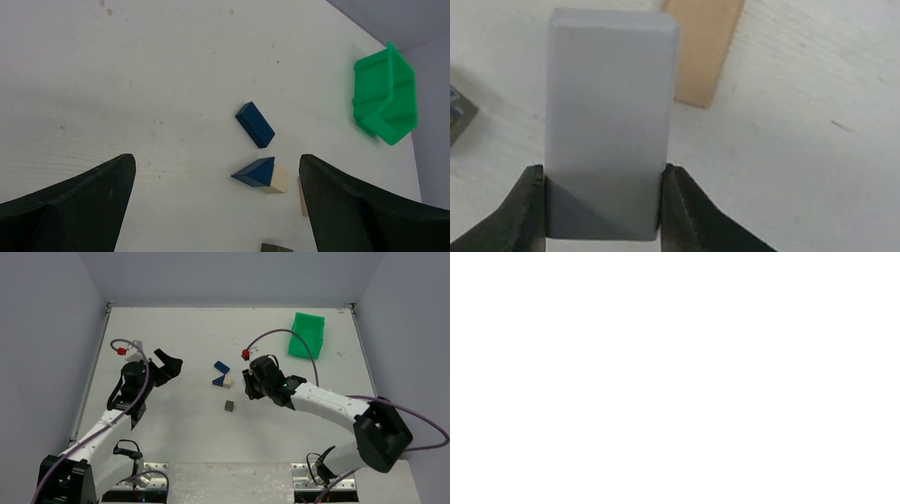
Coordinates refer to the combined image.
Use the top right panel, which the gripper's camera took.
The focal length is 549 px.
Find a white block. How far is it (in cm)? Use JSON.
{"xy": [607, 122], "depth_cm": 12.4}
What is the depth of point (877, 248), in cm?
22.8
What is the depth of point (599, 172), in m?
0.130
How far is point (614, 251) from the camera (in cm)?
23.5
